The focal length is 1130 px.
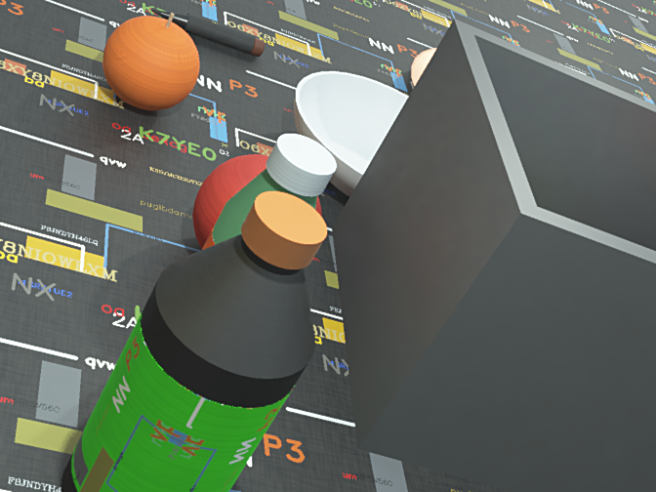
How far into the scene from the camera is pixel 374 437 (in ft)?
1.988

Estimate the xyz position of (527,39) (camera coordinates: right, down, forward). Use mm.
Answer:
(220, -228, 1247)

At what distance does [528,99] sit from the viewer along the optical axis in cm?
70.3

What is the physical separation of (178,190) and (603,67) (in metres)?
0.723

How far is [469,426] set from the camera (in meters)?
0.606

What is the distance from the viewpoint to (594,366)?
0.585 meters

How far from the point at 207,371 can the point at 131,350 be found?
0.139ft

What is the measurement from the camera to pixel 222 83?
85.5 cm

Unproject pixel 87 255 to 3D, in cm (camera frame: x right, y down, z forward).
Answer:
(-13.4, 0.5, 63.3)

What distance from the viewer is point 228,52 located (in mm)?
899

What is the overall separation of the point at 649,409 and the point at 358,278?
0.618ft

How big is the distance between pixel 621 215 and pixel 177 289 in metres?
0.417

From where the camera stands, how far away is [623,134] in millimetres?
724

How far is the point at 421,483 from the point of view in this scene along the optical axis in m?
0.612

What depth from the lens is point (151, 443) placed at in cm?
45.3

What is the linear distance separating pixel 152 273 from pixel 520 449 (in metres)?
0.228

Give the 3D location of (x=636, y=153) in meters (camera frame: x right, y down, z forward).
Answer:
(0.201, -0.060, 0.734)
